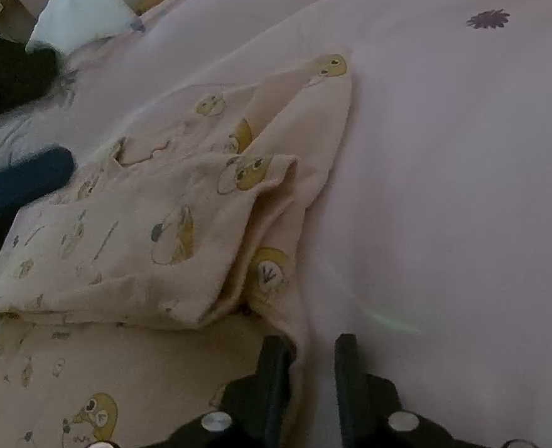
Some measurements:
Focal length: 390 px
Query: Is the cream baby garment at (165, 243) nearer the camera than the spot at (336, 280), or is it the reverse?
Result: the spot at (336, 280)
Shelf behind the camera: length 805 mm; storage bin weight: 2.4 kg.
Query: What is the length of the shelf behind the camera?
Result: 805 mm
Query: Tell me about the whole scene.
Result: A soft cream garment printed with yellow cartoon figures is lying on a pale, slightly creased sheet, with part of it folded over. Dark gripper fingers reach in from the bottom edge, close to the garment's edge. Blurry dark shapes come in from the left, and a small dark patterned mark shows on the sheet at the upper right.
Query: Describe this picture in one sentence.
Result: A cream garment with a yellow cartoon print lies partly folded on a pale sheet, with dark gripper parts at the bottom edge.
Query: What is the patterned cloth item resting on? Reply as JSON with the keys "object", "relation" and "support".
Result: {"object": "patterned cloth item", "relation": "on", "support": "pale sheet"}
